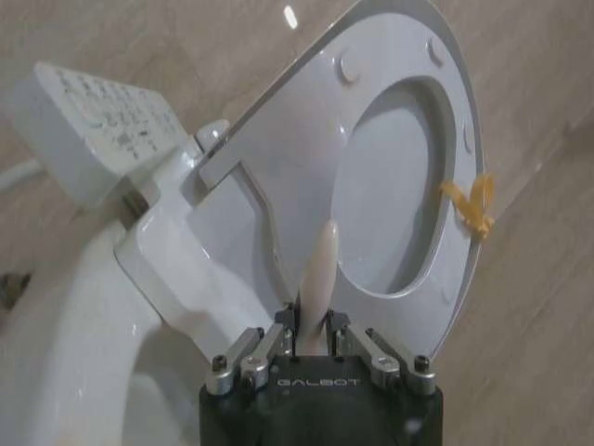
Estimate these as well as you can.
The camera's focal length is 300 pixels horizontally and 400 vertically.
**The lid at <384, 195> vs pixel <491, 422>: is the first one nearer the camera?
Options: No | Yes**
Yes

**Pixel <378, 162> vs pixel <497, 143>: is the first one nearer the camera?
Options: Yes | No**
Yes

**Pixel <245, 214> vs pixel <169, 297>: is the first one nearer the camera?
Options: No | Yes**
No

**Pixel <150, 210> vs pixel <414, 105>: is the first one nearer the camera?
Options: Yes | No**
Yes

